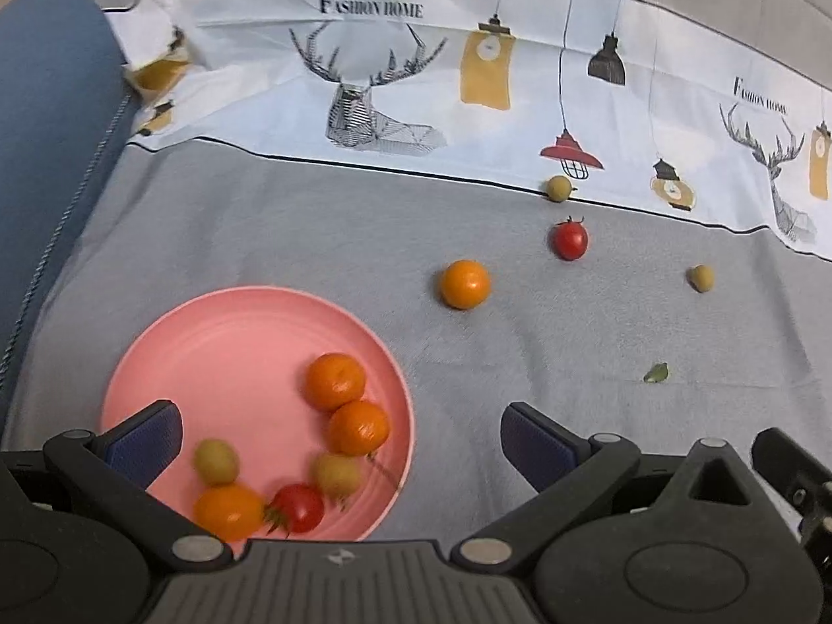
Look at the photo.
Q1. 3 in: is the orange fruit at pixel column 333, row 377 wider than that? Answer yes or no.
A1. No

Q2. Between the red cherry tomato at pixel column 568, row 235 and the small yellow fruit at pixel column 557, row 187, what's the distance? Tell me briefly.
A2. My estimate is 2.6 in.

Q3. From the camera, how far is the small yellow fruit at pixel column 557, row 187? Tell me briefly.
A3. 17.8 in, roughly.

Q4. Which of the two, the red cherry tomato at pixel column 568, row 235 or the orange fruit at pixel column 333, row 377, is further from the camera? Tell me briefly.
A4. Farther: the red cherry tomato

